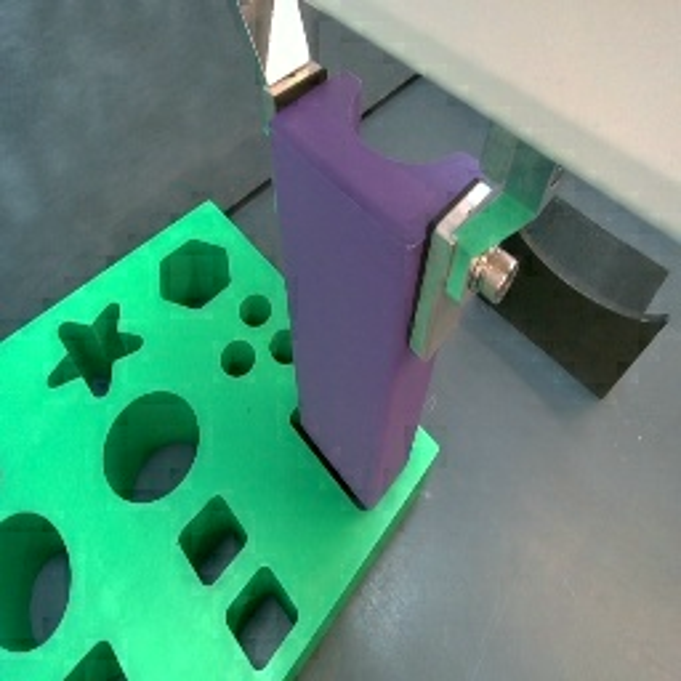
(1) What's the z-distance of pixel (x=549, y=206) from the camera in metres? Leave out the unit.
Solution: 0.391
(2) Pixel (x=176, y=410) — depth in metres? Leave out the unit.
Solution: 0.265
(3) Please tell me the depth of pixel (x=224, y=442) as seen from the camera. I need it in metres. Leave out the unit.
Solution: 0.240
(4) Where along the depth axis is pixel (x=200, y=416), counting from the camera in metres? Leave out the unit.
Solution: 0.247
(5) Pixel (x=118, y=458) is how far from the camera in metres? Leave out the unit.
Solution: 0.249
(6) how far is it pixel (x=224, y=442) to pixel (x=549, y=206)
I need it in metres. Leave out the unit.
Solution: 0.338
(7) Please tell me the depth of pixel (x=259, y=458) as seen from the camera. I need it in metres. Leave out the unit.
Solution: 0.237
(8) Less than 0.4 m between the lens and pixel (x=142, y=650)?
Solution: Yes
